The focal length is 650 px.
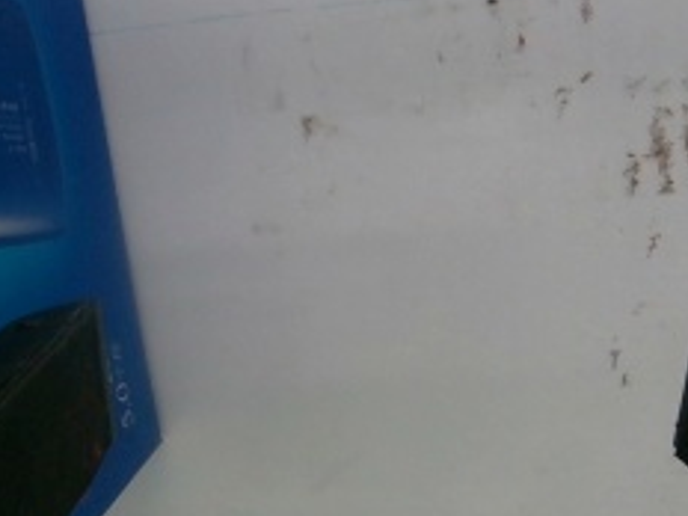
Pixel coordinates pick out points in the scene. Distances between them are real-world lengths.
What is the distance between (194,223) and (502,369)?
13.1 cm

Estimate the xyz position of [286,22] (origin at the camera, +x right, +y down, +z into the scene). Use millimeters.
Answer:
(-21, -84, 232)

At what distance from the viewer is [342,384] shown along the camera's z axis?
0.829 feet

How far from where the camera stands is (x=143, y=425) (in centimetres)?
24.3

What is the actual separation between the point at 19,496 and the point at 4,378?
13 millimetres

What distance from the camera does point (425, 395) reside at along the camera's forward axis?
0.826 ft

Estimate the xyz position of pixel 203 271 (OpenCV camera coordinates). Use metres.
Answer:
(-0.054, 0.005, 0.248)

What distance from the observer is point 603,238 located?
239 mm

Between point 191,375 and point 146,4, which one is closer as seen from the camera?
point 146,4

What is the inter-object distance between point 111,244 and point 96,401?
0.155m

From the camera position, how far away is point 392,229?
0.242 meters

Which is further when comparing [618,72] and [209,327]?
[209,327]

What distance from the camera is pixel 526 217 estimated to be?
0.783 ft

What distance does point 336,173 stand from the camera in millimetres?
240

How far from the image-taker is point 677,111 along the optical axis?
23.0 centimetres

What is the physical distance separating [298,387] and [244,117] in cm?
10.6

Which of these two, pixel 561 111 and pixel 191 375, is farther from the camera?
pixel 191 375

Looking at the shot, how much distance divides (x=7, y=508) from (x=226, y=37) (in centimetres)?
19.9

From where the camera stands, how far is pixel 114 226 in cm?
23.7

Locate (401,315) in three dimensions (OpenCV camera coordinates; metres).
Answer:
(0.022, 0.022, 0.247)

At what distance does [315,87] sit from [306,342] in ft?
0.315
